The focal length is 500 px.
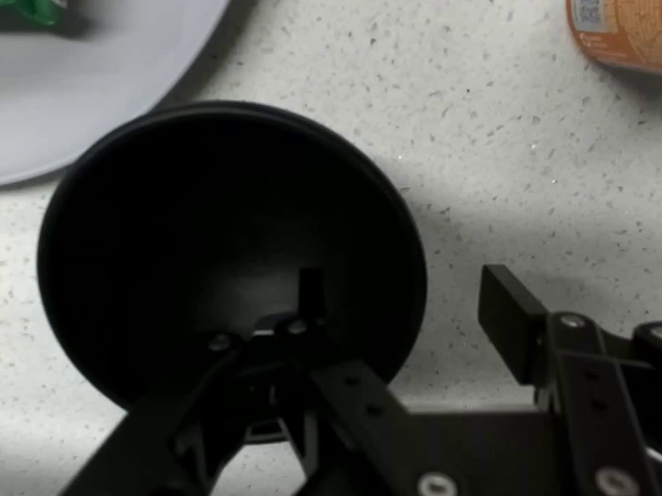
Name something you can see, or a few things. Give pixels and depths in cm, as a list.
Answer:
- black bowl (196, 199): 17.9 cm

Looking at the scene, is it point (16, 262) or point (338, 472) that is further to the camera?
point (16, 262)

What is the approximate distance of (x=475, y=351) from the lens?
245mm

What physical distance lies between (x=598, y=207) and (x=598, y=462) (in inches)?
6.55

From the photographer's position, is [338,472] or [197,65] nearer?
[338,472]

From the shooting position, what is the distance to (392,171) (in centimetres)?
20.6

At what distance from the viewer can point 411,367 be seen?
0.815 feet

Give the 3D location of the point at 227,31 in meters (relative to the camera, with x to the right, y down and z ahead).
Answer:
(-0.038, -0.079, 0.182)

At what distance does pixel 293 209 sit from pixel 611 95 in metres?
0.129

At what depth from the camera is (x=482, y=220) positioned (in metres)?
0.216

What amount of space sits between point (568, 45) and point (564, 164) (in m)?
0.045

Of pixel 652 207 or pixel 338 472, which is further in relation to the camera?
pixel 652 207

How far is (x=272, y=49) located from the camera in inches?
7.29

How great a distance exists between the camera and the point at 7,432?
261mm

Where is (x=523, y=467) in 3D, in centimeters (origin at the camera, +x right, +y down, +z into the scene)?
(3.0, 3.5, 8.2)

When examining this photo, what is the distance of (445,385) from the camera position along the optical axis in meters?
0.253

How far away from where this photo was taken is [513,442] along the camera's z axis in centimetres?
8.7

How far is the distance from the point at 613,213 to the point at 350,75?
0.125 metres
